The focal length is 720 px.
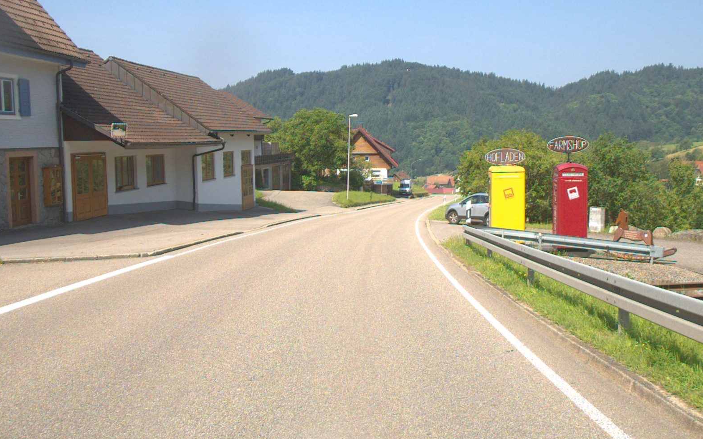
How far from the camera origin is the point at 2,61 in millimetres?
23978

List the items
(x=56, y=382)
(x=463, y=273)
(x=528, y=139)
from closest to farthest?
(x=56, y=382), (x=463, y=273), (x=528, y=139)

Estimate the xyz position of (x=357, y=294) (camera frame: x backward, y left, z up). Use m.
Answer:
(-11.34, -0.10, -1.12)

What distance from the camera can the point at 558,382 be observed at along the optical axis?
20.6 ft

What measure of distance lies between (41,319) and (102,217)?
23.0 metres

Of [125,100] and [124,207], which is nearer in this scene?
[124,207]

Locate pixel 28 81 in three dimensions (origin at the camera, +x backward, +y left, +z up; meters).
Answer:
(-25.50, 11.47, 4.67)

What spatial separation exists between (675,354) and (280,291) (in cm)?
664

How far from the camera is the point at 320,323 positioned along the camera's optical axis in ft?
28.9

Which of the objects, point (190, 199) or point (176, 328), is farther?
point (190, 199)

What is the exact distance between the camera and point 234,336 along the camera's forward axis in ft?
26.0

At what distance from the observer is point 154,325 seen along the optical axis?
27.9ft

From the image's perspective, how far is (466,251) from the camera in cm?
1772

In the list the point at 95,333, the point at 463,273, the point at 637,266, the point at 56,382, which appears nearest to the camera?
the point at 56,382

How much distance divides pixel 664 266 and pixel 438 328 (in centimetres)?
1502

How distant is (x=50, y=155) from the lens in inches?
1058

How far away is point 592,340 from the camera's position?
7412 millimetres

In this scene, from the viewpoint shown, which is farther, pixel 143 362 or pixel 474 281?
pixel 474 281

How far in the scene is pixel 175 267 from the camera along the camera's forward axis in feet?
49.2

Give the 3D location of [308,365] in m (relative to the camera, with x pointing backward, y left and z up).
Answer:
(-6.79, 0.40, -1.30)

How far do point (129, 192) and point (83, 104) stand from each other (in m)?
5.07

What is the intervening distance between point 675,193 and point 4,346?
41.2m

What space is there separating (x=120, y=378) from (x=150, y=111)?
32522mm
